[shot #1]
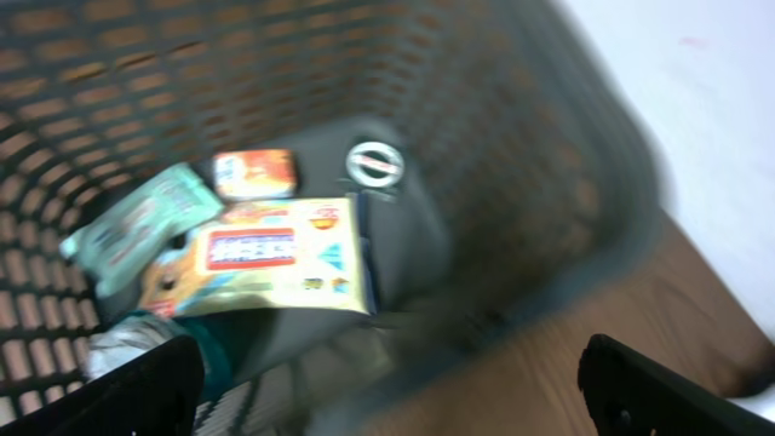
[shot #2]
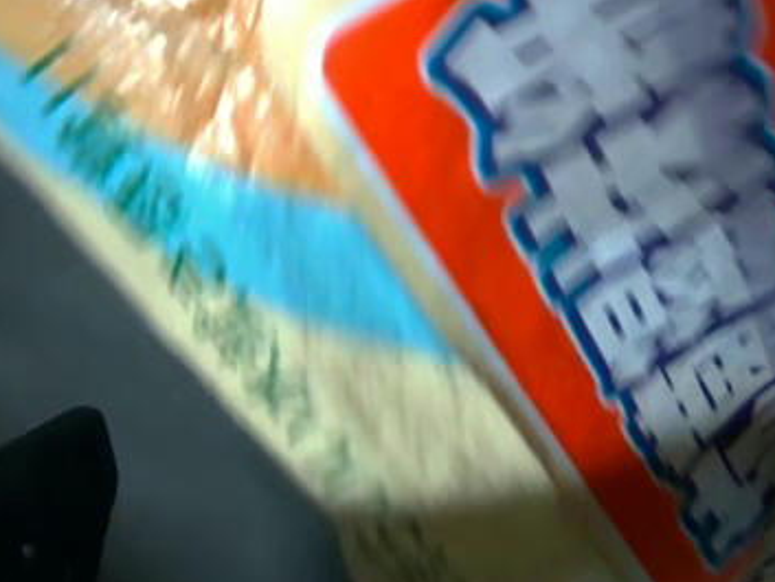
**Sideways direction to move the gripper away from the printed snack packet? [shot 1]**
Right.

